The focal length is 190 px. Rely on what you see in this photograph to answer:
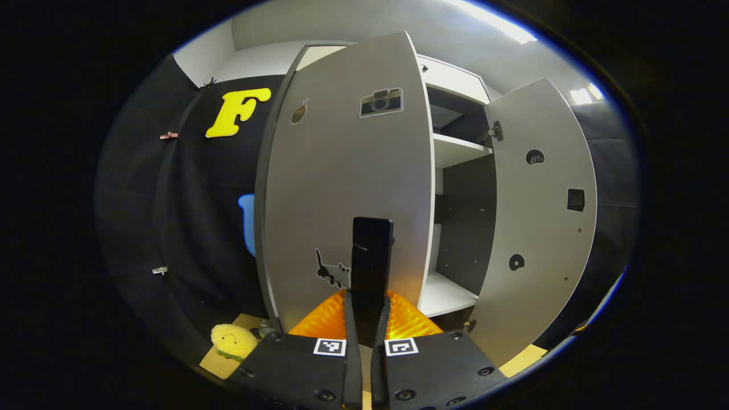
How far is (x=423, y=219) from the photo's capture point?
5.10 inches

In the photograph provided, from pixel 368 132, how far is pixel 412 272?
0.459 ft

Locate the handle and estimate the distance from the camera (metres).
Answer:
(371, 255), 0.114 metres

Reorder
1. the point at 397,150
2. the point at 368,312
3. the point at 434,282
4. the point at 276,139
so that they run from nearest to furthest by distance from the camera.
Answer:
the point at 368,312 < the point at 397,150 < the point at 276,139 < the point at 434,282

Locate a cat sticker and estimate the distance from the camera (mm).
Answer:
(333, 272), 170 mm

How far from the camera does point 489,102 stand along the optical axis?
0.328 meters

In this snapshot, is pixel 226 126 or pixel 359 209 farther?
pixel 226 126

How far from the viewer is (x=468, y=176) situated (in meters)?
0.472

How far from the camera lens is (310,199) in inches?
7.46

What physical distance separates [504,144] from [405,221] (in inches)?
14.86

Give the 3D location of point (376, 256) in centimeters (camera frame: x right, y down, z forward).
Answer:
(0.8, 3.6, 11.4)

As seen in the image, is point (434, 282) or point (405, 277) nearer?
point (405, 277)

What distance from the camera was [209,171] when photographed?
0.552m

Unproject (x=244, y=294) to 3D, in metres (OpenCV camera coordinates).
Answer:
(-0.537, 0.443, 0.607)

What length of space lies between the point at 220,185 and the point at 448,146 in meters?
0.813

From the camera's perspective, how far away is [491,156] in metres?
0.360

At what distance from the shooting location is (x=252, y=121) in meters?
0.593

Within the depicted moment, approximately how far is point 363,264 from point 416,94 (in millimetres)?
167

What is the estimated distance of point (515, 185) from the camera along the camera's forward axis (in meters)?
0.283
